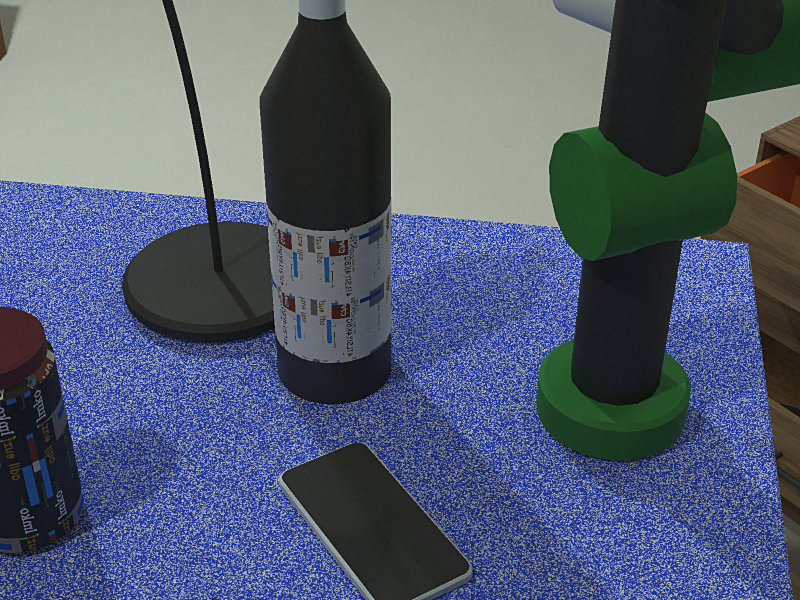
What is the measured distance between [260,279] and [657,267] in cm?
35.9

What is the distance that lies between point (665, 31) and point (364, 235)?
0.254 meters

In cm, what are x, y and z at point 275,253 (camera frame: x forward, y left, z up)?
(89.3, 8.8, 3.3)

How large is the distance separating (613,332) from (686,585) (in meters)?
0.173

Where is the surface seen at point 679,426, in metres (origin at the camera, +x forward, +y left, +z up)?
(0.905, -0.200, -0.090)

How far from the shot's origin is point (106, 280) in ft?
3.535

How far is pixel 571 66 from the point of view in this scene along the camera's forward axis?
11.596 feet

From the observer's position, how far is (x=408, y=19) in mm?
3788

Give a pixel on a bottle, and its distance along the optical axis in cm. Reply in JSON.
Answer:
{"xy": [328, 209], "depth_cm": 84.7}

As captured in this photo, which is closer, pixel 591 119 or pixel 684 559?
pixel 684 559

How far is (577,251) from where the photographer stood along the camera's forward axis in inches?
32.70

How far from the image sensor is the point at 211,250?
3.552 feet

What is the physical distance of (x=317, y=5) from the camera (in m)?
0.793

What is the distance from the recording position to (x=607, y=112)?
78.0 cm

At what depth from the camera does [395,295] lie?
106.1cm

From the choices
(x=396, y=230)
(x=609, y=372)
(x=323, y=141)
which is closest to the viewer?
(x=323, y=141)

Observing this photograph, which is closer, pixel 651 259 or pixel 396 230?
pixel 651 259

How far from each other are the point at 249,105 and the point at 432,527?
262.4cm
